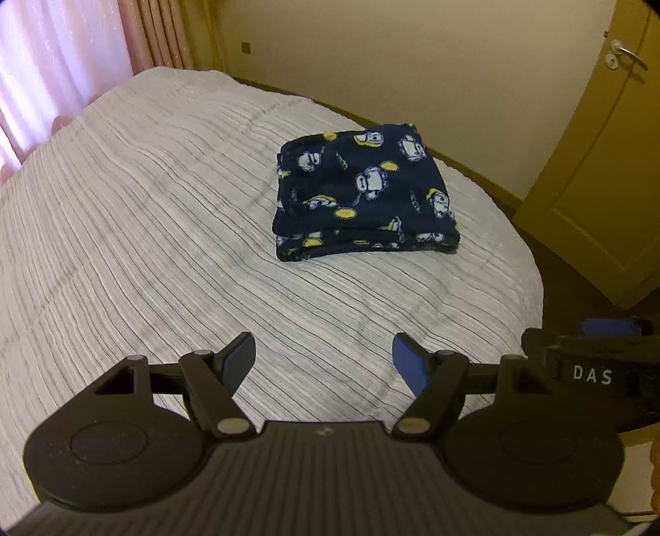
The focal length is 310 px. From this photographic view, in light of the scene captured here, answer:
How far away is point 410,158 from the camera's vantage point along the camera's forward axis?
51.2cm

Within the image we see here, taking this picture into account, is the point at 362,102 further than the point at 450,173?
Yes

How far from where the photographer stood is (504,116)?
3.548 feet

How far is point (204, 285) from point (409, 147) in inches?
17.26

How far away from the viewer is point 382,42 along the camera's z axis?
3.822 ft

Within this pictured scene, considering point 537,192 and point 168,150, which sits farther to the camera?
point 537,192

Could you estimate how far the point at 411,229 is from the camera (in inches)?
18.60

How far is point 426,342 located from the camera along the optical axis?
17.11 inches

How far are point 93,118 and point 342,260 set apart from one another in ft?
3.38

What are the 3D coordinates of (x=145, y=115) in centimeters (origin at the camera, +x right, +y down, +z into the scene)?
(-54.7, -47.6, 72.2)

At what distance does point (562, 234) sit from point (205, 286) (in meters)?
1.52

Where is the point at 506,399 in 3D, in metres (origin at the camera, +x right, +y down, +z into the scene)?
(0.048, 0.034, 0.066)

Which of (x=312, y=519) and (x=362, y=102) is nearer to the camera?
(x=312, y=519)

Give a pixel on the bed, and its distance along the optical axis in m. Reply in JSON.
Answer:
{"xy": [144, 230], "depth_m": 0.532}

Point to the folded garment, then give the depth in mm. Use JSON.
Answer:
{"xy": [365, 193], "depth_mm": 497}

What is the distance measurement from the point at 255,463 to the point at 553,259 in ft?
5.43

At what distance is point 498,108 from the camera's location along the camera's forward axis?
1.07 meters

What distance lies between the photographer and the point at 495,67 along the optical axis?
942 millimetres

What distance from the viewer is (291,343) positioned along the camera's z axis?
0.44m
